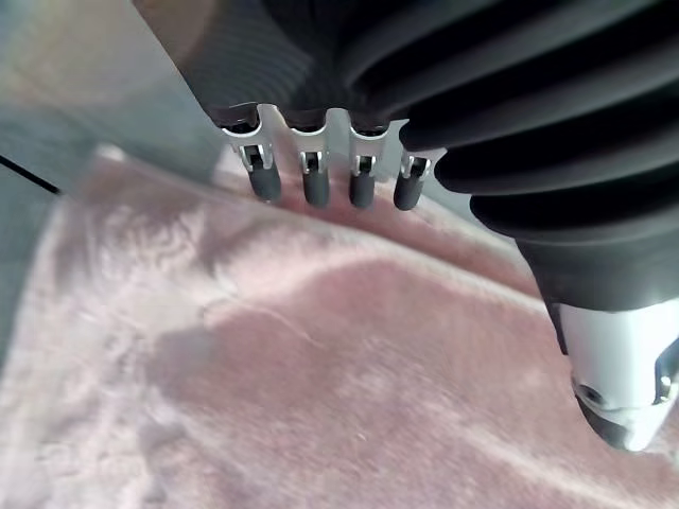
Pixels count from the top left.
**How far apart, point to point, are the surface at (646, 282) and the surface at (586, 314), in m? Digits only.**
0.016

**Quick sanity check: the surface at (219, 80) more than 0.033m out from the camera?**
yes

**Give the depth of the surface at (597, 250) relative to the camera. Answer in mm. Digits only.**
63

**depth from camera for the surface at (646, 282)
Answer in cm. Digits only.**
6.6

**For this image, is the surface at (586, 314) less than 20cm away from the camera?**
yes

